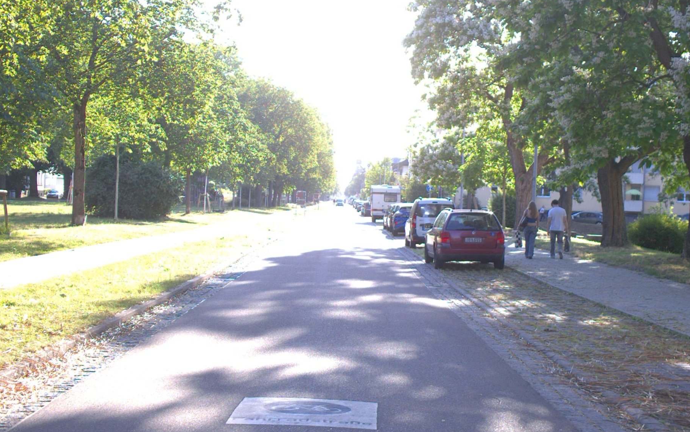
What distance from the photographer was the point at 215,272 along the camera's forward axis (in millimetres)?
26248

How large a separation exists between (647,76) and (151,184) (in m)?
29.9

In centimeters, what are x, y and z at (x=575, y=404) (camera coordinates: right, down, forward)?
(185, 151, 1047)

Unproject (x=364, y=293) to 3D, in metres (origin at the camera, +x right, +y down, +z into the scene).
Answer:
(0.33, 1.33, 22.41)

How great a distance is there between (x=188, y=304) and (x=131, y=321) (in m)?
3.47

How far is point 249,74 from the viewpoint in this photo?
238ft

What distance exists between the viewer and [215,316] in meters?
17.0

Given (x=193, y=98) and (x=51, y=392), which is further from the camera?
(x=193, y=98)

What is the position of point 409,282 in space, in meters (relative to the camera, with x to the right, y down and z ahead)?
(1.33, 1.35, 26.73)

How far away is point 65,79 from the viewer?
3858 cm

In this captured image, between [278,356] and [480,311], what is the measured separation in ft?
25.6

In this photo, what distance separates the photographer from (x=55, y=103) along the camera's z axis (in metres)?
32.7

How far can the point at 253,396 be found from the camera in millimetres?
9929

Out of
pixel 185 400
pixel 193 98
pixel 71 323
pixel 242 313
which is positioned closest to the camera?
pixel 185 400

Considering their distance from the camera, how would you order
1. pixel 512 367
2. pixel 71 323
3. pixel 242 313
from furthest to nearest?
pixel 242 313 > pixel 71 323 > pixel 512 367

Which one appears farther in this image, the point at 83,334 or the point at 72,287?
the point at 72,287

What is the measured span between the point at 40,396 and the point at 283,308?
9.01 m

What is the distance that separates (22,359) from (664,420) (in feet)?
17.4

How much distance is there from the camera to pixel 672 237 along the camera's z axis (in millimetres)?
42347

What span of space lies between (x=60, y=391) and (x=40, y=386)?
0.61 ft

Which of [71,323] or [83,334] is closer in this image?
[83,334]

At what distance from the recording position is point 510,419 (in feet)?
31.1

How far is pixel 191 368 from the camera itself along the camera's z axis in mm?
11569
